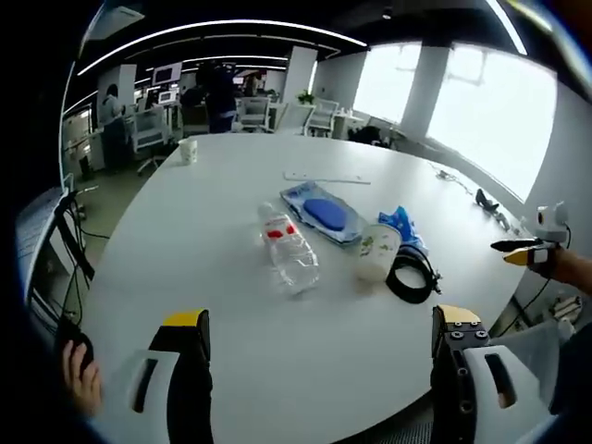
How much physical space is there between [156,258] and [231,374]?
22.7 cm

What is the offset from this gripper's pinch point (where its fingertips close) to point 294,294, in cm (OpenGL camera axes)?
(-2.5, -4.4, -14.3)

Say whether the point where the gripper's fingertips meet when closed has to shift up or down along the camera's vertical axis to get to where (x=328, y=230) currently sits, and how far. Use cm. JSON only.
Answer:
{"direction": "up", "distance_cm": 4.5}

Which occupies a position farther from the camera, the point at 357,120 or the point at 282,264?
the point at 357,120

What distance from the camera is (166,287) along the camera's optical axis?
221 millimetres

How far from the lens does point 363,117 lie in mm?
3183

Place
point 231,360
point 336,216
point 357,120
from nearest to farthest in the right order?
point 231,360
point 336,216
point 357,120

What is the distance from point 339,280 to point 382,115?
3.863 metres

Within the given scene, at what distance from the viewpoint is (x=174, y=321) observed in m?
0.076

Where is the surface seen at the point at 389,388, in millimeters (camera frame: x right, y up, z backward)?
(96, -201, -171)

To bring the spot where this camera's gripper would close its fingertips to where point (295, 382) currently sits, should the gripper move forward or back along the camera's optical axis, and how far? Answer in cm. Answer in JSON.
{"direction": "forward", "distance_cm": 4.6}

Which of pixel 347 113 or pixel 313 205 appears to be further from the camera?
pixel 347 113

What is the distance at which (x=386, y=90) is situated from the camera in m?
2.910

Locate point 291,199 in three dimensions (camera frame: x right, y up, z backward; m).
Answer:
(-0.050, 0.066, -0.445)

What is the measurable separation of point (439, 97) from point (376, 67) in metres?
1.867

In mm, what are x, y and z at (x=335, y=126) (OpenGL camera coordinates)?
(390, 1844, -3197)

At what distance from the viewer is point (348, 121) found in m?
2.954

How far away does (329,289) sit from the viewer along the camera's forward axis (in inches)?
11.22

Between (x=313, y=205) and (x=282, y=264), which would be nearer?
(x=282, y=264)

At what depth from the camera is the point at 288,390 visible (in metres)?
0.160

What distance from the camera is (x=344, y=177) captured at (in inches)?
25.32

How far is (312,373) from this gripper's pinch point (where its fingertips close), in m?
0.132

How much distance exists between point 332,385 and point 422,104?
3.419 meters

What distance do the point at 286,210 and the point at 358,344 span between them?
305 millimetres

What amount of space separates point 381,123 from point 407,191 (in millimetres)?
2532

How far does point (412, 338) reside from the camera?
231 mm

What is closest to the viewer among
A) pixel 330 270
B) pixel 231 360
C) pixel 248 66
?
pixel 231 360
